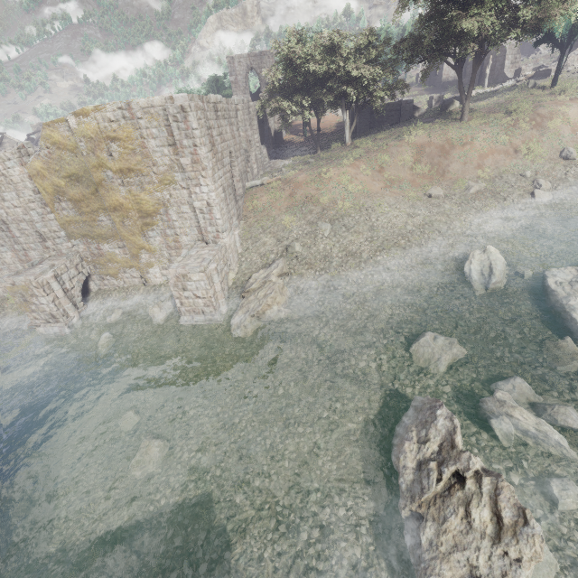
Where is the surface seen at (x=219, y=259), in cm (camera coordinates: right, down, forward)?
(-371, -157, 1550)

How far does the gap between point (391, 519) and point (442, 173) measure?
73.7 feet

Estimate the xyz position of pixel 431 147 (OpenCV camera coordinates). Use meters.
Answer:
(10.99, -10.92, 22.33)

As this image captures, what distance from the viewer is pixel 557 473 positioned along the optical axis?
7645mm

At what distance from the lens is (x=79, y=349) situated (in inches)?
619

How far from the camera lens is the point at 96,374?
46.5 feet

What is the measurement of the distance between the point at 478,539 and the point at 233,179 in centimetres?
2106

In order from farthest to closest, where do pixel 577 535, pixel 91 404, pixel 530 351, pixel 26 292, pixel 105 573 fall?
pixel 26 292
pixel 91 404
pixel 530 351
pixel 105 573
pixel 577 535

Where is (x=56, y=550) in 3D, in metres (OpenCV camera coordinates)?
(-6.92, 7.78, 8.60)

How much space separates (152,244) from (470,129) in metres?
24.7

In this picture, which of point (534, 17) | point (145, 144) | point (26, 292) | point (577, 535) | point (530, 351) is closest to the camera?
point (577, 535)

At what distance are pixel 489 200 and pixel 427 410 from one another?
56.8 feet

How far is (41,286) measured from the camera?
1528cm

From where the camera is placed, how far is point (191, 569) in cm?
745

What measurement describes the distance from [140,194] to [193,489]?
45.9 ft

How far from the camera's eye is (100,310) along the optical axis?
17.6 metres

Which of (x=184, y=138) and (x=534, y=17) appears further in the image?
(x=534, y=17)

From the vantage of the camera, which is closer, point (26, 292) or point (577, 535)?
point (577, 535)

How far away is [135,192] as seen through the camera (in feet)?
50.9

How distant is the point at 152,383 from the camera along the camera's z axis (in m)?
13.0

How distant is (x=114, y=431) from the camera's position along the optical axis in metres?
11.5

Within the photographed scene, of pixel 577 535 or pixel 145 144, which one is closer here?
pixel 577 535

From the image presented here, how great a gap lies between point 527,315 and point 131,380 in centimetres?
1749
